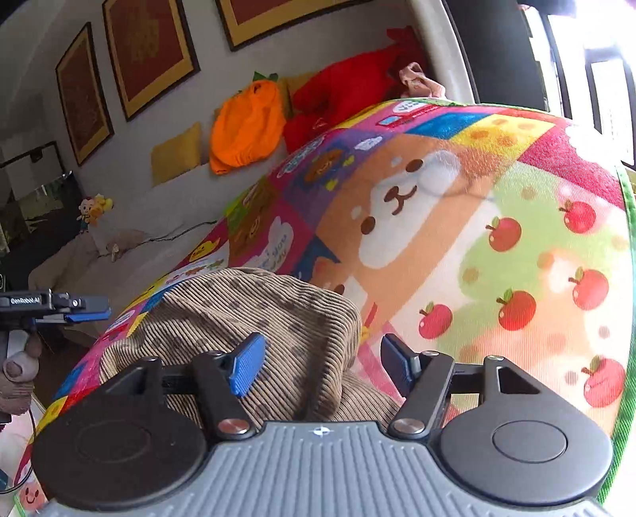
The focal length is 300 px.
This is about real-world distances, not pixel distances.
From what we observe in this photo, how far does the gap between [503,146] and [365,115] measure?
0.406m

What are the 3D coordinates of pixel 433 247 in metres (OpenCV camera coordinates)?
(0.100, -0.021, 0.258)

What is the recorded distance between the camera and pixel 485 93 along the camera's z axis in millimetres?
610

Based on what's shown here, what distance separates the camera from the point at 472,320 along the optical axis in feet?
0.665

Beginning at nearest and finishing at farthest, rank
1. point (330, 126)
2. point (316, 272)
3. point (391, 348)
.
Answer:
point (391, 348)
point (316, 272)
point (330, 126)

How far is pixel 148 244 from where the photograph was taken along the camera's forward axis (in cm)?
138.6

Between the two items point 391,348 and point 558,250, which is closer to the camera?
point 391,348

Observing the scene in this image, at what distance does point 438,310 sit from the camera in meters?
0.229

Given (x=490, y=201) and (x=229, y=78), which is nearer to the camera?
(x=490, y=201)

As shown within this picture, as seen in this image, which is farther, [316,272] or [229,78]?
[229,78]

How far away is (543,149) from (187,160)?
5.027 feet

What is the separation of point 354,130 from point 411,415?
0.544 metres

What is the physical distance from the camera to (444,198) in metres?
0.268

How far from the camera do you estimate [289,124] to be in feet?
3.313

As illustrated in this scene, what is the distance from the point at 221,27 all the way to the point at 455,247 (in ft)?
5.032

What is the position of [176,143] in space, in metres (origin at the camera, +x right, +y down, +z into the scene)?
(-0.791, -0.687, 1.365)

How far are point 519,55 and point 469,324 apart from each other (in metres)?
0.911

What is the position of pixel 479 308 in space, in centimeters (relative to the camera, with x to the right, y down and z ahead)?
(11.8, 2.8, 20.3)

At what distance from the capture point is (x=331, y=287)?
1.129ft

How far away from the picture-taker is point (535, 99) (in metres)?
0.620

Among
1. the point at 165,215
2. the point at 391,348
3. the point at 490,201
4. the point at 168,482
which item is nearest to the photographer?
the point at 168,482

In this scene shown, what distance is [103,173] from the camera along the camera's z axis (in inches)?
67.00

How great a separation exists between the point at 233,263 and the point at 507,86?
88.0 centimetres
